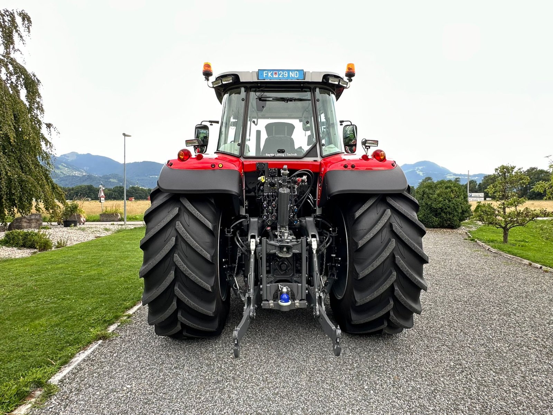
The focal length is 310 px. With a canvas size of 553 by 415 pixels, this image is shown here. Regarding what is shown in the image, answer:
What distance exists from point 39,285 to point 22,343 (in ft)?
9.04

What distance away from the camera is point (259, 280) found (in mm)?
2727

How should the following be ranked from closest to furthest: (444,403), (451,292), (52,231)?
(444,403) → (451,292) → (52,231)

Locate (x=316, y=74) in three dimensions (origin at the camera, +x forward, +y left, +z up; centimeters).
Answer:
(333, -43, 144)

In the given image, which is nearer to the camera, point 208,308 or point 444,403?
point 444,403

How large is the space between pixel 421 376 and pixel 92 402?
2409 mm

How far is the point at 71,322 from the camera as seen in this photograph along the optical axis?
349 centimetres

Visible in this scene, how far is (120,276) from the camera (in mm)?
5773

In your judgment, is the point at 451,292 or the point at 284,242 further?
the point at 451,292

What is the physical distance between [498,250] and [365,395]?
29.5ft

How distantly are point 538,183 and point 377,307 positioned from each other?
24.3 feet

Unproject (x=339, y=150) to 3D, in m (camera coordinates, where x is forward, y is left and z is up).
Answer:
(3.51, -0.73, 0.65)

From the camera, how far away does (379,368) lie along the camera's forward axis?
249cm

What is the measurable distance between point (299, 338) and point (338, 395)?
822 mm

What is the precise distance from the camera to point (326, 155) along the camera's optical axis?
131 inches

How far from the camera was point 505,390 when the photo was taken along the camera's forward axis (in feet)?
7.36

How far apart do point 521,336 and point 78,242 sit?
12.6 metres

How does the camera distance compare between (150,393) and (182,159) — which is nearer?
(150,393)

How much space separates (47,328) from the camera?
334 cm

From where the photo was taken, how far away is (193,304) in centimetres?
259

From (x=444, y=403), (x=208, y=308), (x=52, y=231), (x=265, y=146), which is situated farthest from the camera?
(x=52, y=231)

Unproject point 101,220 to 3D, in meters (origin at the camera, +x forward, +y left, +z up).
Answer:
(20.86, 11.88, -0.88)

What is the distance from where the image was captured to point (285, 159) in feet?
10.7
